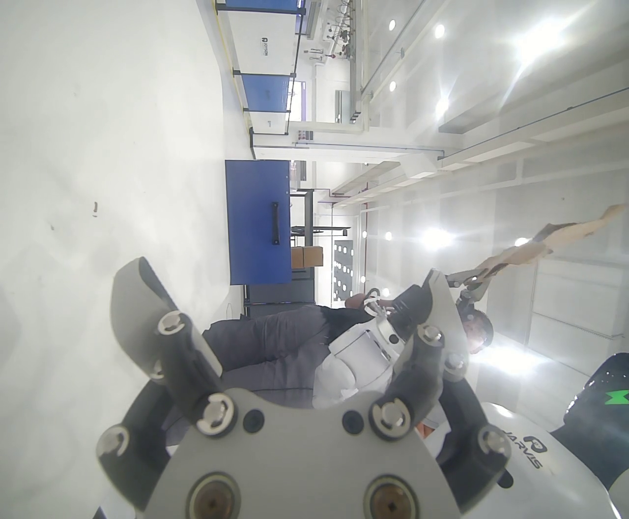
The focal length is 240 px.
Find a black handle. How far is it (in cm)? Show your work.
Position in the image: (273, 204)
Edge pixels: (275, 201), (276, 244)
Span in pixels = √((276 - 275)² + (244 - 201)²) = 43 px
Real span ≈ 13.7 cm
Distance = focal length · real span / span in pixels = 240 · 13.7 / 43 = 76.5 cm
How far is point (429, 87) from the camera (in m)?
4.917
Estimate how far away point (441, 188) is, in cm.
574.3
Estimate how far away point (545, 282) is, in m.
3.881
